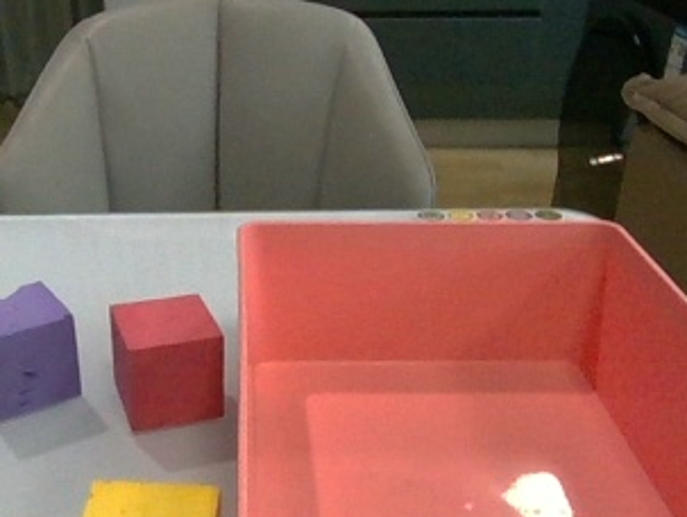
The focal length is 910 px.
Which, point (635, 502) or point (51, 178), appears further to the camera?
point (51, 178)

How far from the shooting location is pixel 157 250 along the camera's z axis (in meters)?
0.799

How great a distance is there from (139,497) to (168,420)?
0.155 meters

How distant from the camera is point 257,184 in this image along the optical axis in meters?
1.052

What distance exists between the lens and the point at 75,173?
0.982m

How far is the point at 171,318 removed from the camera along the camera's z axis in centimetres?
55.4

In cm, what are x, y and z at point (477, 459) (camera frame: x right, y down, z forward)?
(7.7, 11.9, 54.2)

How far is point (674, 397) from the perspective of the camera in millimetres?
520

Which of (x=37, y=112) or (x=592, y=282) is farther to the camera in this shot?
(x=37, y=112)

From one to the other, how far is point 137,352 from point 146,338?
0.043 ft

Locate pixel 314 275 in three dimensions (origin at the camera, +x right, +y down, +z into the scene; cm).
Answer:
(-2.1, 1.2, 60.1)

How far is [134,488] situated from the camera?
0.401m

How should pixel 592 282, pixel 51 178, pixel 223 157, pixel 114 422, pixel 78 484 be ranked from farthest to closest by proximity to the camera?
pixel 223 157 > pixel 51 178 > pixel 592 282 > pixel 114 422 > pixel 78 484

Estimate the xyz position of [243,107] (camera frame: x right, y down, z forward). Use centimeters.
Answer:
(-11.7, -17.2, 104.7)

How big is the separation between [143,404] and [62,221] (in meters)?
0.364

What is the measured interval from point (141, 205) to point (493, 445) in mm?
611

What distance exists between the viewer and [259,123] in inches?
41.09

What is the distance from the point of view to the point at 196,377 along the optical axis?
1.781 ft

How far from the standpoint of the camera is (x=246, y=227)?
0.577 metres

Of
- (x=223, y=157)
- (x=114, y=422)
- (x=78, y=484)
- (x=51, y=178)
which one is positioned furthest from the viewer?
(x=223, y=157)

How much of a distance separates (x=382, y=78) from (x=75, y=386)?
572mm

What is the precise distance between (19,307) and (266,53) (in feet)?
1.863

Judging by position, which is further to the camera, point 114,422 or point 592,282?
point 592,282
